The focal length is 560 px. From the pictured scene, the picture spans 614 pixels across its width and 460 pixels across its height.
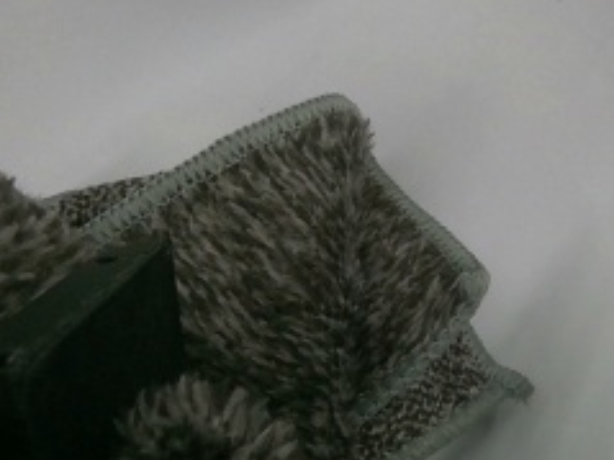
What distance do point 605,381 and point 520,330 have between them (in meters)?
0.024

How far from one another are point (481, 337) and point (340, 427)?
56 mm

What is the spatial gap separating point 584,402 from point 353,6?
0.461ft

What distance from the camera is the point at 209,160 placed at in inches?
4.69

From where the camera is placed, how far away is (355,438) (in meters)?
0.114

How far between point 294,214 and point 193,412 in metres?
0.048

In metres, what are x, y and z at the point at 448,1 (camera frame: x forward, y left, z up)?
(0.185, -0.049, 0.079)

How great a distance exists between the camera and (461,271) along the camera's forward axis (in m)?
0.136

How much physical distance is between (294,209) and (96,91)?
0.301 ft

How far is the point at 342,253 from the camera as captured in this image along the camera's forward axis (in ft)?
0.393

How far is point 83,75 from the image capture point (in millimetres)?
178

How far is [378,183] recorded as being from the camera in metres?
0.145

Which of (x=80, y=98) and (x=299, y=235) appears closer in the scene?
(x=299, y=235)

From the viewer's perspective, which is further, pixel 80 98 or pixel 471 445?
pixel 80 98

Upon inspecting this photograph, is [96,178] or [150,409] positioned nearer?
[150,409]

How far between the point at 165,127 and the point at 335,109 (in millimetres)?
59

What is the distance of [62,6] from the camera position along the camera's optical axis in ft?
0.622

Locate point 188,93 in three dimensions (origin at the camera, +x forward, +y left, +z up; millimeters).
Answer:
(173, 35, 41)

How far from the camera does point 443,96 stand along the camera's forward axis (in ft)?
0.554

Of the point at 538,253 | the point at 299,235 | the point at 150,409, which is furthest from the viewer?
the point at 538,253

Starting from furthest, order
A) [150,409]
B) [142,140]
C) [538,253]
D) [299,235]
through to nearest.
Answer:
[142,140] → [538,253] → [299,235] → [150,409]

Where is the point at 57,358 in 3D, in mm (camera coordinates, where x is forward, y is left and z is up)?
(65, 27, -14)

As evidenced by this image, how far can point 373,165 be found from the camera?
152 millimetres
